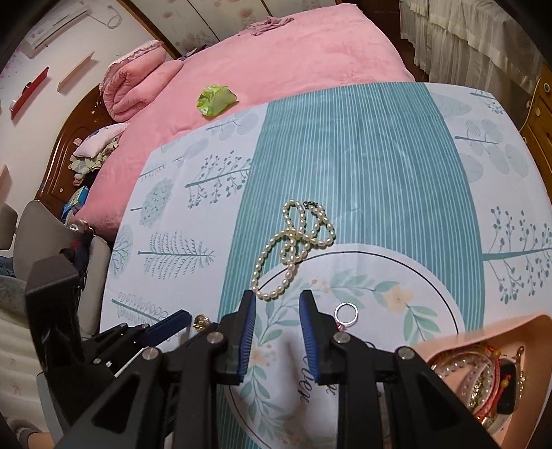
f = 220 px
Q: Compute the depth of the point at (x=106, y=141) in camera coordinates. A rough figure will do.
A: 1.13 m.
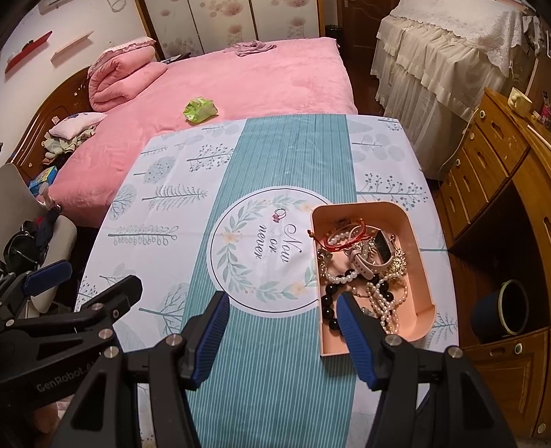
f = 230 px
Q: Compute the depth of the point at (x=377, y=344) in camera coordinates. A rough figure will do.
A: 0.07 m.
